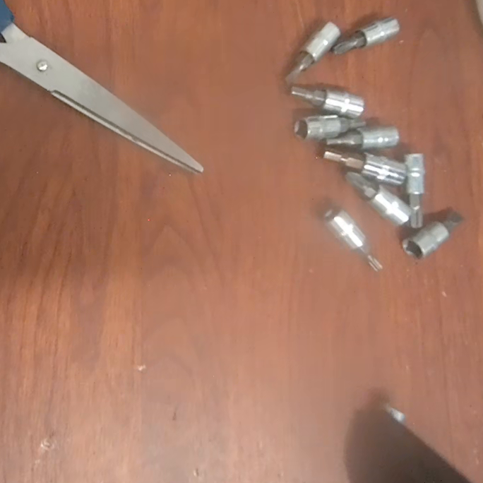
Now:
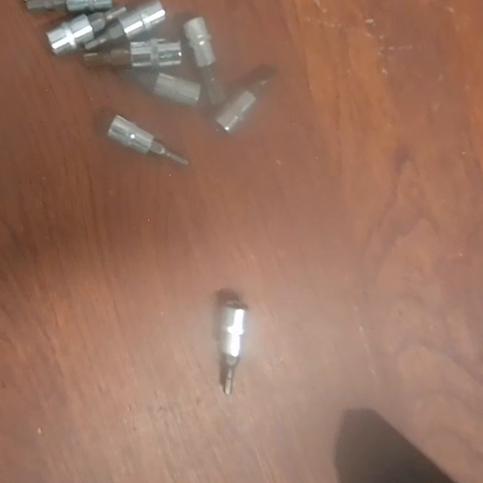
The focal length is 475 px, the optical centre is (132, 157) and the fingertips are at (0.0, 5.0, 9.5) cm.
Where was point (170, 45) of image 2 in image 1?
[396, 167]
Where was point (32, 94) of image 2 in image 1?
[269, 163]
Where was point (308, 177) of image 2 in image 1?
[463, 315]
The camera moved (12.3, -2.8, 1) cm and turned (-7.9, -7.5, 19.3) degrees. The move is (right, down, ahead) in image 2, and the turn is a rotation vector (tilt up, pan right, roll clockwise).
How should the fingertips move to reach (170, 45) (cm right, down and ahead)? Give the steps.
Same point in image 1: (396, 167)
Lens distortion: small
With the camera's turn undone = (396, 167) rotated by (7.9, 7.5, -19.3) degrees = (465, -9)
Parallax in x = 465 − 170 = 295 px
Pixels from centre = 465 − 132 = 333 px
Depth = (focal length × move right − pixels from centre × move ahead) / parallax = (475 × 12.3 − 333 × 1) / 295 = (5842.5 − 333) / 295 = 5509.5 / 295 = 18.7 cm
Right of the camera ≈ 1.5 cm
Down from the camera ≈ -4.1 cm
From the fingertips = (right, down, depth) − fingertips = (1.5, -4.1, 18.7) − (0.0, 5.0, 9.5) = (1.5, -9.1, 9.2) cm
Would the fingertips close on that exact spot? no
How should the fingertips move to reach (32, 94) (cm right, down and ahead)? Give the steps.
Same point in image 1: (269, 163)
Lens distortion: small
With the camera's turn undone = (269, 163) rotated by (7.9, 7.5, -19.3) degrees = (323, 37)
Parallax in x = 323 − 32 = 291 px
Pixels from centre = 323 − 132 = 191 px
Depth = (focal length × move right − pixels from centre × move ahead) / parallax = (475 × 12.3 − 191 × 1) / 291 = (5842.5 − 191) / 291 = 5651.5 / 291 = 19.4 cm
Right of the camera ≈ -4.1 cm
Down from the camera ≈ -2.4 cm
From the fingertips = (right, down, depth) − fingertips = (-4.1, -2.4, 19.4) − (0.0, 5.0, 9.5) = (-4.1, -7.4, 9.9) cm
Would the fingertips close on that exact spot? no
